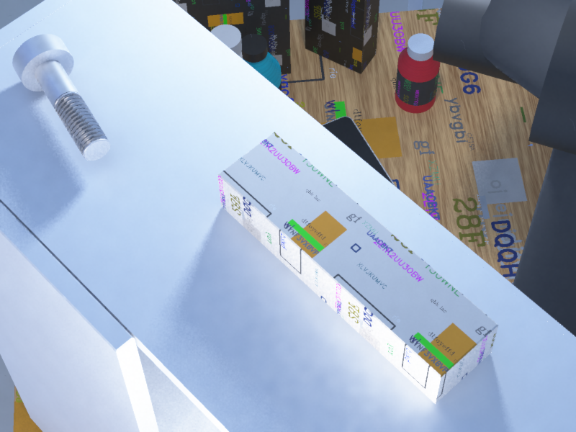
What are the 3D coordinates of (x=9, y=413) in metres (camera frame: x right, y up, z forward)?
(-0.475, -0.337, 2.142)

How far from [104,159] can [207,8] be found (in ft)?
2.02

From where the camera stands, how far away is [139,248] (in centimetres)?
79.4

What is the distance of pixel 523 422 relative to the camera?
2.385 feet

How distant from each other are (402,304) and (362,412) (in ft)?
0.22

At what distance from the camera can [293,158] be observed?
78.4 centimetres

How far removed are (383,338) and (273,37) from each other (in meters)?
0.79

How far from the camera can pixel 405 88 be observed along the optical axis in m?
1.46

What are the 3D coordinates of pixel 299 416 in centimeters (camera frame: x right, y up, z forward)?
(0.7, -11.7, 73.1)

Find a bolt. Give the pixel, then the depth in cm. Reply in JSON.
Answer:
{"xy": [52, 78], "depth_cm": 83.3}

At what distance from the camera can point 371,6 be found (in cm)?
144.4

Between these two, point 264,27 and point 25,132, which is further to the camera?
point 264,27

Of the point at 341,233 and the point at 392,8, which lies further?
the point at 392,8

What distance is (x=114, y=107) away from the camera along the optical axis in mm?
854

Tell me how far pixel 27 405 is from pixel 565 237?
59.4 cm

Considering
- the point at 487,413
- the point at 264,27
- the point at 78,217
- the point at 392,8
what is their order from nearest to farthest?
the point at 487,413, the point at 78,217, the point at 264,27, the point at 392,8

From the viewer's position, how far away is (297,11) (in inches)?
103.03

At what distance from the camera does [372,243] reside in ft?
2.46
